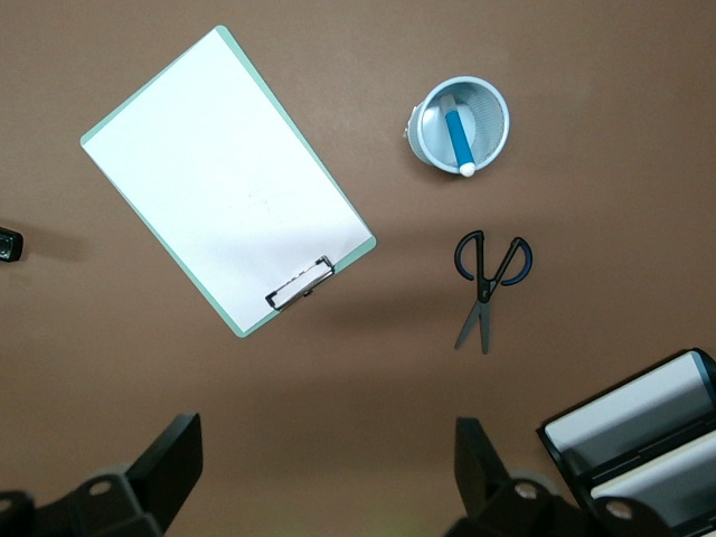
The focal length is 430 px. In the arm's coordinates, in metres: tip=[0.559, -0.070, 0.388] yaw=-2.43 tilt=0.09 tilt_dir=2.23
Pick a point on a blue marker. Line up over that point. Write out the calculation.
Blue marker: at (449, 106)
Spot straight below the gripper: (350, 256)
Error right in the image ~ 0.112 m
Error up in the image ~ 0.171 m
Image right, in the arm's axes = (cos(yaw), sin(yaw)) = (cos(-2.43), sin(-2.43)) = (-0.757, -0.653)
Image up, in the arm's axes = (-sin(yaw), cos(yaw)) = (0.653, -0.757)
Move = error right * image right + error up * image up = 0.112 * (-0.757, -0.653) + 0.171 * (0.653, -0.757) = (0.027, -0.203) m
New position = tip + move = (0.559, -0.070) + (0.027, -0.203) = (0.586, -0.273) m
Length of the move = sqrt(0.027**2 + (-0.203)**2) = 0.205 m
Already lined up (within 0.02 m)? 0.205 >= 0.02, so no
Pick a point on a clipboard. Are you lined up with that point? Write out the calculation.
Clipboard: at (205, 153)
Spot straight below the gripper: (350, 256)
Error right in the image ~ -0.172 m
Error up in the image ~ 0.127 m
Image right, in the arm's axes = (cos(yaw), sin(yaw)) = (cos(-2.43), sin(-2.43)) = (-0.757, -0.653)
Image up, in the arm's axes = (-sin(yaw), cos(yaw)) = (0.653, -0.757)
Move = error right * image right + error up * image up = -0.172 * (-0.757, -0.653) + 0.127 * (0.653, -0.757) = (0.213, 0.016) m
New position = tip + move = (0.559, -0.070) + (0.213, 0.016) = (0.772, -0.054) m
Length of the move = sqrt(0.213**2 + 0.016**2) = 0.214 m
Lined up (within 0.02 m)? 0.214 >= 0.02, so no
